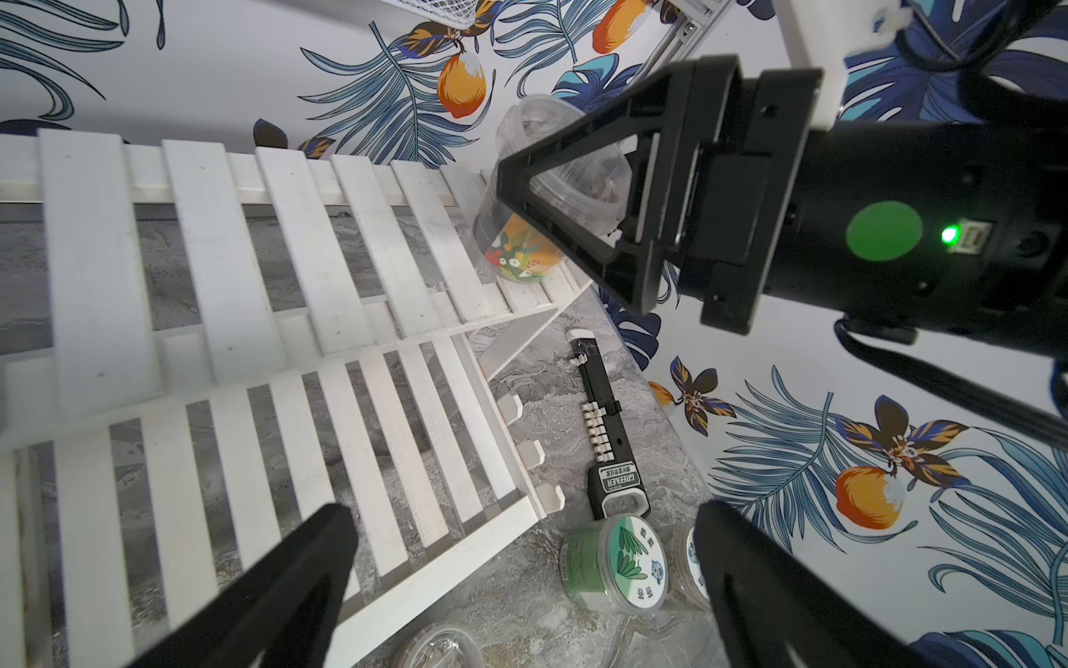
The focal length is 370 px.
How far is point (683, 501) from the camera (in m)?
0.578
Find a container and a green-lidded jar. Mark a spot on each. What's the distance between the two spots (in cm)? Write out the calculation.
Container: at (687, 592), depth ≈ 41.9 cm
Green-lidded jar: at (613, 566), depth ≈ 37.2 cm
Difference across the image ≈ 11.0 cm
Depth difference = 41.9 − 37.2 = 4.7 cm
Distance = √(difference across the image² + depth difference²) = √(11.0² + 4.7²) = 12.0 cm
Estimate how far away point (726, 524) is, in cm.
8.4
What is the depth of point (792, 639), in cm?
6.5
